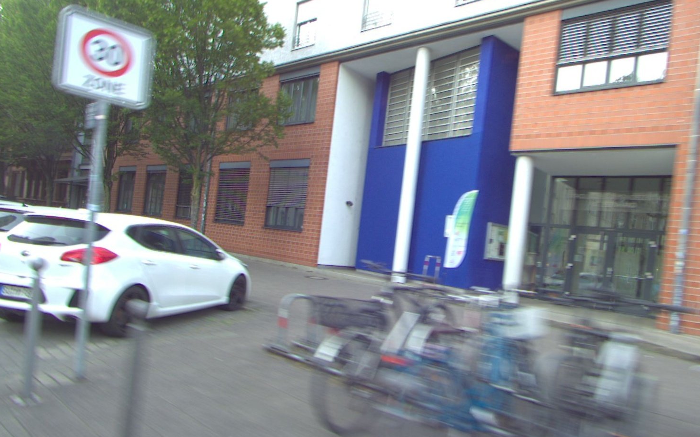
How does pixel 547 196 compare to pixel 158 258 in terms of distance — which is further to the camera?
pixel 547 196

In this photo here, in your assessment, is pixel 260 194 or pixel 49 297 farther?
pixel 260 194

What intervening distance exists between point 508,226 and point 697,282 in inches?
221

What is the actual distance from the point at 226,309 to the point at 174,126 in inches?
360

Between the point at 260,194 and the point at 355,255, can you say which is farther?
the point at 260,194

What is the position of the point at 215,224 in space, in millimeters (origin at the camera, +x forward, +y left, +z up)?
(20826, 5749, -265)

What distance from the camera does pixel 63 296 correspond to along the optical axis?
17.9 feet

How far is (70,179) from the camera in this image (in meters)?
31.5

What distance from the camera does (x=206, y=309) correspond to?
8.35 metres

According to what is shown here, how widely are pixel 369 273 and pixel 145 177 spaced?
1591 cm

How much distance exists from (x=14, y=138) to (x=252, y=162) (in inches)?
449

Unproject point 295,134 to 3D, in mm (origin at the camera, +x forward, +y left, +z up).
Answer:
(17675, 1968, 2915)

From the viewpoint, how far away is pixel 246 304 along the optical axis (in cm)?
888

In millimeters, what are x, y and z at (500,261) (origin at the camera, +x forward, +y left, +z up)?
(13287, -4383, -1186)

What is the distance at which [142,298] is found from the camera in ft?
20.5

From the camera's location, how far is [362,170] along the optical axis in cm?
1763

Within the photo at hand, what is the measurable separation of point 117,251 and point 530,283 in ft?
37.5

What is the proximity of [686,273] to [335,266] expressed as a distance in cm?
1090

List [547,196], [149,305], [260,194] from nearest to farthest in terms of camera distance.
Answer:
[149,305]
[547,196]
[260,194]

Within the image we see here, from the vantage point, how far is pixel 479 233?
12.7m

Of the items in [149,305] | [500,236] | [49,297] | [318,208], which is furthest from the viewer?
[318,208]

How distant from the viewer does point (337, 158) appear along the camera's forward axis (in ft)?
54.8

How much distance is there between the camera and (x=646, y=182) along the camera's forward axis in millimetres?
12839
